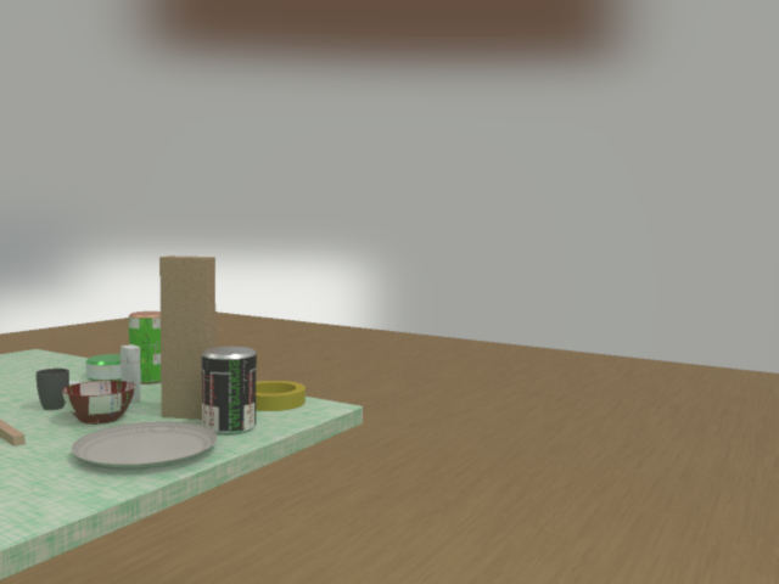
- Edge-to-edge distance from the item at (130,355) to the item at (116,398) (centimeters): 3.6
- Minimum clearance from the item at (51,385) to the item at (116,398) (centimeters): 3.5
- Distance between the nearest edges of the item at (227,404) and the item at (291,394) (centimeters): 5.8
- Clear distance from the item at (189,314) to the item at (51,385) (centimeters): 15.7
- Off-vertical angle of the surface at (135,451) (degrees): 90
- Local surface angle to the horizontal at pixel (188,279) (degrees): 90
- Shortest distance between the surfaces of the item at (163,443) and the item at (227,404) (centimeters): 1.0
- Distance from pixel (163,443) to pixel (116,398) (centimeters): 13.1
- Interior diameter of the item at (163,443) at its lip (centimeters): 16.9
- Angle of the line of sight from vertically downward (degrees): 84
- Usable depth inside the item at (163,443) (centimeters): 1.0
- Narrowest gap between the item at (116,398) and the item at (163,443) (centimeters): 5.2
